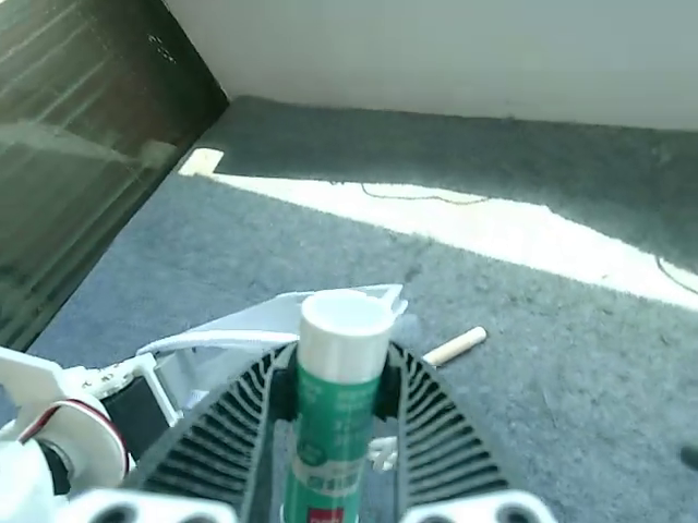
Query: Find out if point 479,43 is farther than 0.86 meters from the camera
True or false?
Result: false
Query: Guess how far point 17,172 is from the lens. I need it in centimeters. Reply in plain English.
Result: The distance from the camera to point 17,172 is 62.3 centimeters.
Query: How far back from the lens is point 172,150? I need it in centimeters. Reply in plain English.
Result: The distance between the lens and point 172,150 is 77.8 centimeters.
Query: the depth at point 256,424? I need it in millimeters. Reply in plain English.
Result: From the viewpoint of this photo, point 256,424 is 96 millimeters away.
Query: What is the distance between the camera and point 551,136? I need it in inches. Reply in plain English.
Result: Seen from the camera, point 551,136 lies at a depth of 20.3 inches.
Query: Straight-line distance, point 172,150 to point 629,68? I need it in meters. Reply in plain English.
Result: distance from point 172,150 to point 629,68 is roughly 0.634 meters
